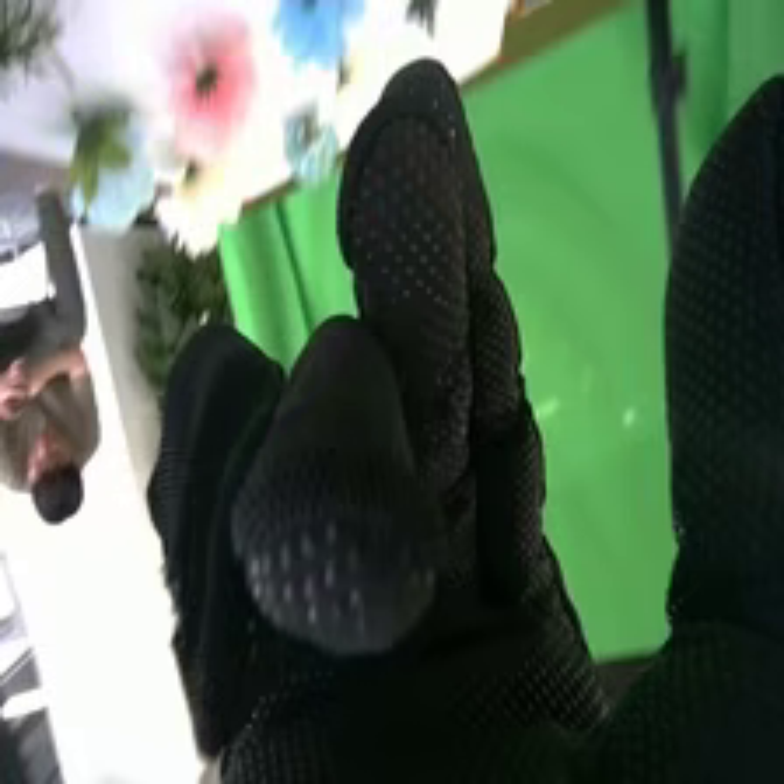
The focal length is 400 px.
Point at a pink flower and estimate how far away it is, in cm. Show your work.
Pixel: (215, 68)
Edges: (173, 89), (253, 89)
Size in the image = 253 - 173 = 80 px
True size ≈ 4.5 cm
Depth = focal length * true size / size in the image = 400 * 4.5 / 80 = 22.5 cm
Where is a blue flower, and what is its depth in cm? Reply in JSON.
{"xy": [120, 194], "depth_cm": 22.7}
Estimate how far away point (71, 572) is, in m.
2.717
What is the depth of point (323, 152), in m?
0.334
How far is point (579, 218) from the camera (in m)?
1.205
